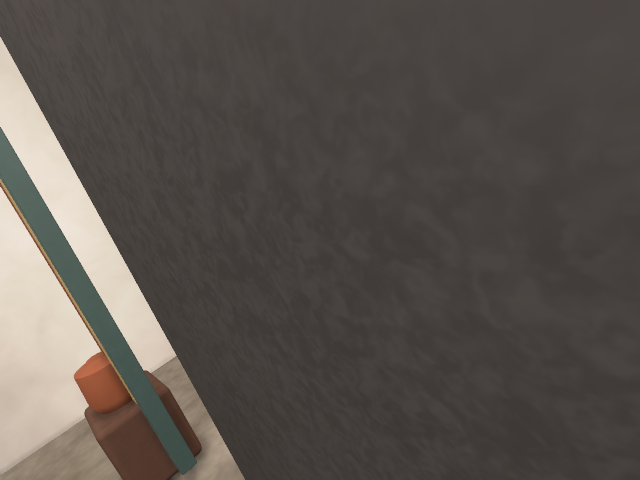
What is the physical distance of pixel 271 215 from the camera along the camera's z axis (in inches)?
21.31

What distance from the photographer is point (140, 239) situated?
1.09 meters

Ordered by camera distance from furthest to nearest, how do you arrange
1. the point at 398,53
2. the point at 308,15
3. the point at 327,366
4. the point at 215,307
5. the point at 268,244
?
the point at 215,307, the point at 327,366, the point at 268,244, the point at 308,15, the point at 398,53

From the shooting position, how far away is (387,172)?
1.188 ft

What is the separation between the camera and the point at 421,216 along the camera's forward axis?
357mm

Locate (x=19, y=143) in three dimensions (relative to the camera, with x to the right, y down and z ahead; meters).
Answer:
(-2.040, -0.655, 2.598)

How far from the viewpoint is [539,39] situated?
9.21 inches

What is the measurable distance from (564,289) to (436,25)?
0.22 meters

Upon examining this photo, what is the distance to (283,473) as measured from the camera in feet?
3.76

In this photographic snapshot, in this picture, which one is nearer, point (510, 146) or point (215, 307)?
point (510, 146)

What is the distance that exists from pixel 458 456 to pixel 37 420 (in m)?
3.15

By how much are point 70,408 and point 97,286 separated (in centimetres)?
87.5

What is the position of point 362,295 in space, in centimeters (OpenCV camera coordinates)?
(5.3, 6.9, 47.6)

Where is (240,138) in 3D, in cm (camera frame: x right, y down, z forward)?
(-10.6, -13.5, 50.9)

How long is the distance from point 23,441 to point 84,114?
2718 mm

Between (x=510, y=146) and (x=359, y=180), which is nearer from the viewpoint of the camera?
(x=510, y=146)

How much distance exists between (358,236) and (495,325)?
16.5 cm

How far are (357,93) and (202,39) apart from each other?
246mm

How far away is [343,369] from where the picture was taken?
596 millimetres

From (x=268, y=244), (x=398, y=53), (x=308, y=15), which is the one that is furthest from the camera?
(x=268, y=244)

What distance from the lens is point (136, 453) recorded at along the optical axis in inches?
69.59

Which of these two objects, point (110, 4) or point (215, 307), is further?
point (215, 307)

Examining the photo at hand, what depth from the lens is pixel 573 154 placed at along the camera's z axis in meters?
0.25
